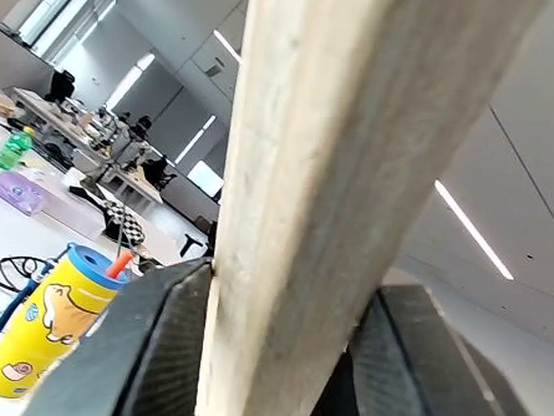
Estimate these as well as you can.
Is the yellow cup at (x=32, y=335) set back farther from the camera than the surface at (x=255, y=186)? Yes
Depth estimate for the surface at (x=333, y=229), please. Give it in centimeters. 6.4 centimeters
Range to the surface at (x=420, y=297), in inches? 2.8 inches
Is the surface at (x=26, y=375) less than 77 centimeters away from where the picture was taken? Yes
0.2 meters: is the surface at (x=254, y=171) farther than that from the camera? No
